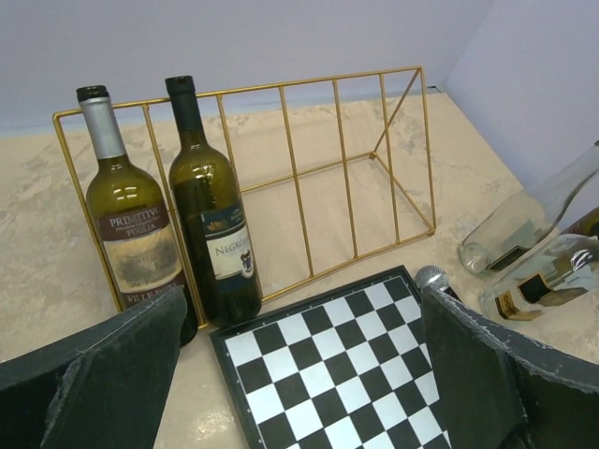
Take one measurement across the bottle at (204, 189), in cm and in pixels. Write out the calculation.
Real size ≈ 28.7 cm
Edges: (176, 77), (238, 321)
Size in pixels = sqrt((238 - 176)^2 + (321 - 77)^2) = 252 px
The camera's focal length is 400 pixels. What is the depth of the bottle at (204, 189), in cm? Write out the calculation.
Depth = focal length * real size / size in pixels = 400 * 28.7 / 252 = 45.6 cm
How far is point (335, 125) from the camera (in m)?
0.821
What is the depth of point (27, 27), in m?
0.525
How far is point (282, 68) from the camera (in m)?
0.768
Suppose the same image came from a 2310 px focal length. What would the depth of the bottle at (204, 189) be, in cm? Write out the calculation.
Depth = focal length * real size / size in pixels = 2310 * 28.7 / 252 = 263.1 cm
